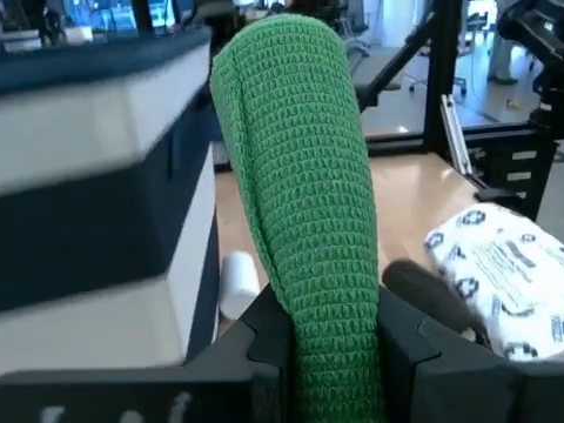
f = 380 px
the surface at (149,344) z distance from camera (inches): 8.2
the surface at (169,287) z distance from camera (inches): 7.7
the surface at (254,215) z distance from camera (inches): 3.3
